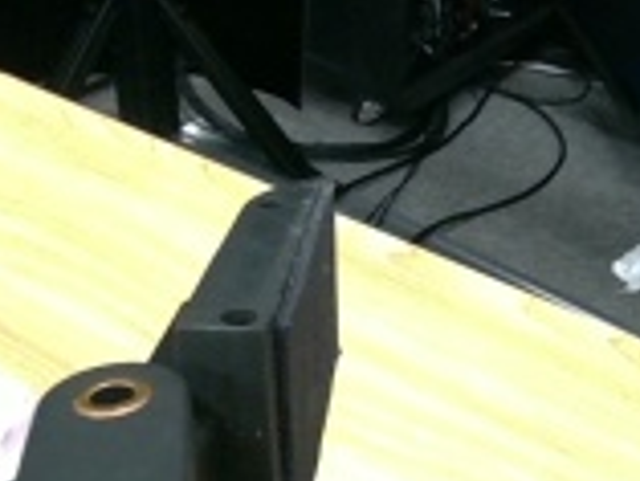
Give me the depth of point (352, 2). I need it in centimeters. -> About 155.9 centimeters.
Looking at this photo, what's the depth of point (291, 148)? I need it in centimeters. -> The depth is 152.5 centimeters.
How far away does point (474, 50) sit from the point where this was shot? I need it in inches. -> 69.6 inches.
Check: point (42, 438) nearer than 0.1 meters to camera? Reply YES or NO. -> YES.
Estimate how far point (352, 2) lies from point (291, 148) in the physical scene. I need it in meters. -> Looks like 0.286 meters.
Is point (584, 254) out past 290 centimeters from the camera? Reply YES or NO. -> NO.
